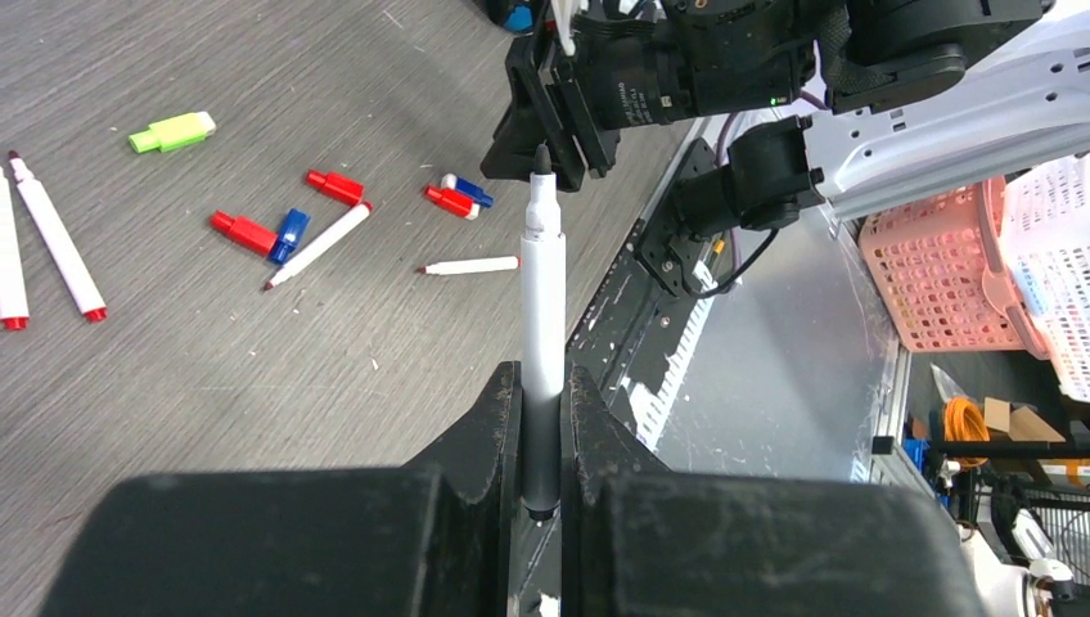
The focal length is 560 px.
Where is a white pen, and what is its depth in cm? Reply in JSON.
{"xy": [354, 217], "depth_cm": 35.5}
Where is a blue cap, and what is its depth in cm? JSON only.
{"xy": [297, 219], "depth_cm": 32.7}
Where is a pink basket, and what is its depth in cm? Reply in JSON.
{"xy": [928, 247], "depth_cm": 78.0}
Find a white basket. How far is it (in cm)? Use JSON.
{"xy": [1046, 212], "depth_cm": 70.1}
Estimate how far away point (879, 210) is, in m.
0.794
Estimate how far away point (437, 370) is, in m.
0.382
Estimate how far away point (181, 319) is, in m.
0.294
